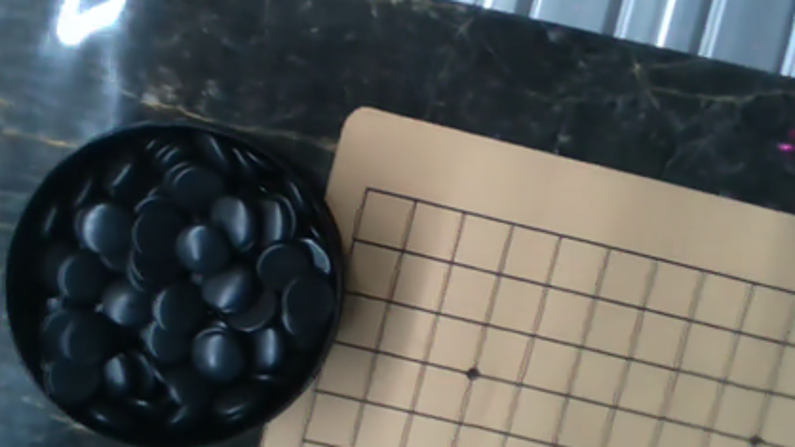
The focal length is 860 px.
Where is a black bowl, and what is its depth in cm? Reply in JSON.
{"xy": [153, 400], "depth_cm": 34.6}
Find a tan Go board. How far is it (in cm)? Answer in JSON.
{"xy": [678, 322], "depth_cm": 39.4}
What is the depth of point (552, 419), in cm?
39.6
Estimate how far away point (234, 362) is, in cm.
33.9
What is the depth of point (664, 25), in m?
0.384
